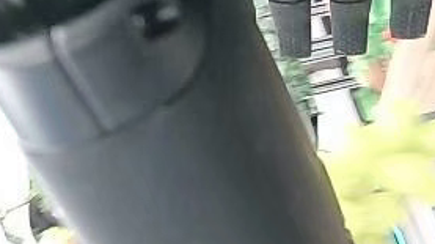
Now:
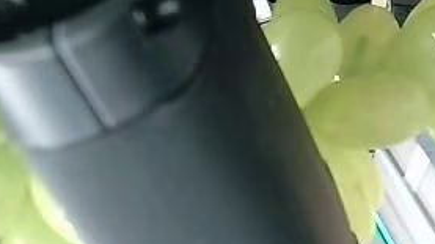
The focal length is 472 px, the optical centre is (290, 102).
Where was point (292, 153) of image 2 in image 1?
on the gripper
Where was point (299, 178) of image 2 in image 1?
on the gripper
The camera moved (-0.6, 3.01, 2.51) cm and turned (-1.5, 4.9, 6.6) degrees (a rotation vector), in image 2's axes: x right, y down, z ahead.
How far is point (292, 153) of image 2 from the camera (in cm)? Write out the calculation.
In image 1: it moves with the camera, so can't triangulate
Estimated depth ≈ 6.5 cm
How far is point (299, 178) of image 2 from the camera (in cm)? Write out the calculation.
In image 1: it moves with the camera, so can't triangulate
Estimated depth ≈ 6.5 cm
